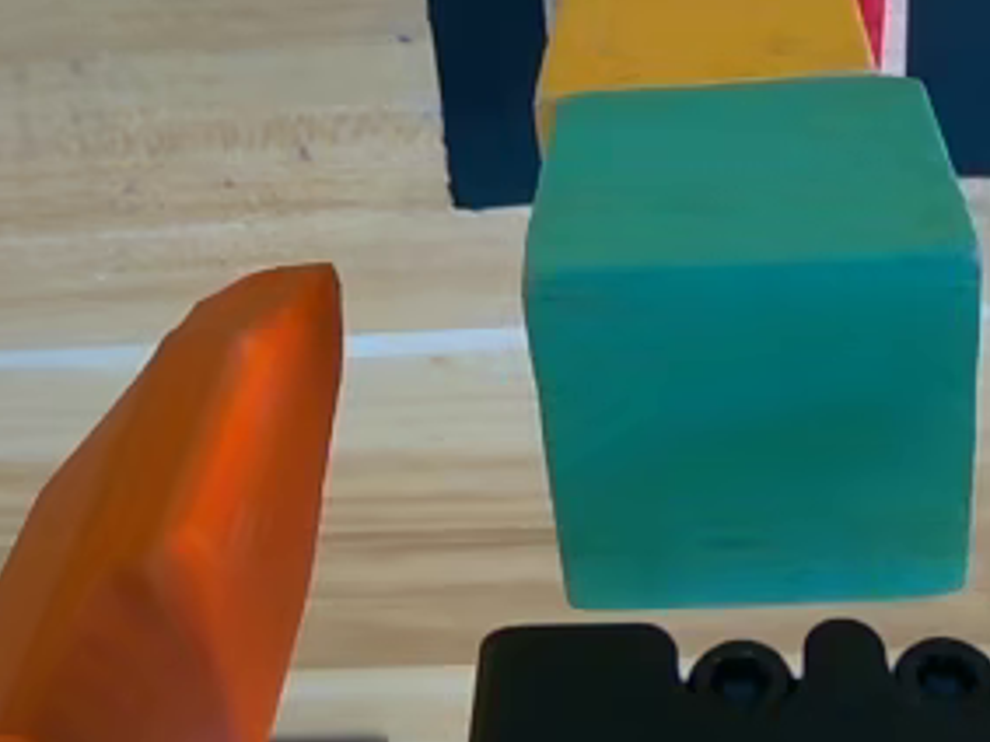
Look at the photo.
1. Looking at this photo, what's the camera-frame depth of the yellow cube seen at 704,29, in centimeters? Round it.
17
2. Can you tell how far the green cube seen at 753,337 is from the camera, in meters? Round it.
0.12
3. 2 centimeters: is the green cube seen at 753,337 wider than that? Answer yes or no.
Yes
